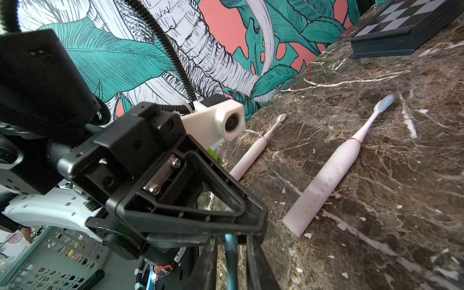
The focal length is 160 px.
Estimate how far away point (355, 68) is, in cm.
33.5
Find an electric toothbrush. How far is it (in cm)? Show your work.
Location: (307, 206)
Edge pixels: (290, 229), (387, 95)
Size in pixels = sqrt((387 - 290)^2 + (229 - 95)^2) = 165 px
Physical size ≈ 20.6 cm
Depth = focal length * physical size / size in pixels = 160 * 20.6 / 165 = 20.0 cm
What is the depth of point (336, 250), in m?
0.162
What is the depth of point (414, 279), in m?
0.121
